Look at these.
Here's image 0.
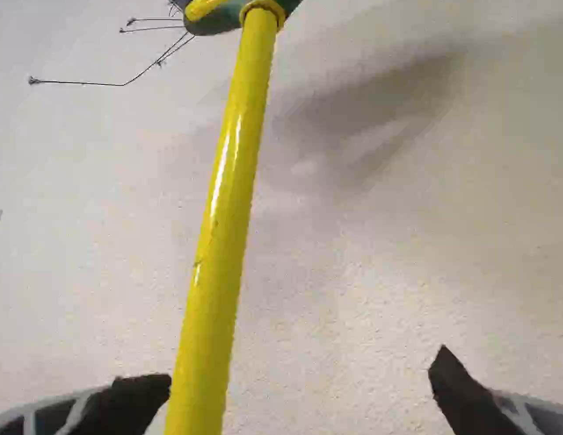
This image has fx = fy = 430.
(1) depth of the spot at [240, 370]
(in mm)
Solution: 392
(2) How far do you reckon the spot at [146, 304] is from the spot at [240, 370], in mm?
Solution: 150
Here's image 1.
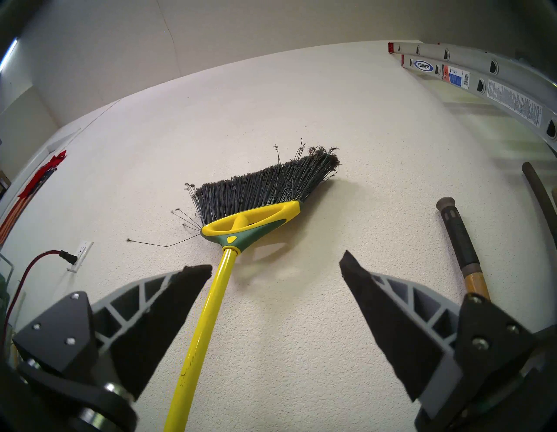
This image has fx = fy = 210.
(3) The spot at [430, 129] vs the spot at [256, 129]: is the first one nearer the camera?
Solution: Yes
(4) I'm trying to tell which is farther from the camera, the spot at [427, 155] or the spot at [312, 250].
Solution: spot at [427, 155]
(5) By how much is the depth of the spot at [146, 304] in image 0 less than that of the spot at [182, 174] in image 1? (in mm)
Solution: 275
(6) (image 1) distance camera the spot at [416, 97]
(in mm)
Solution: 788
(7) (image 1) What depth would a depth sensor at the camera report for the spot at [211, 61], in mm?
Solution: 1881
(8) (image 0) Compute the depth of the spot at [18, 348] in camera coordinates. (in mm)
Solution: 536
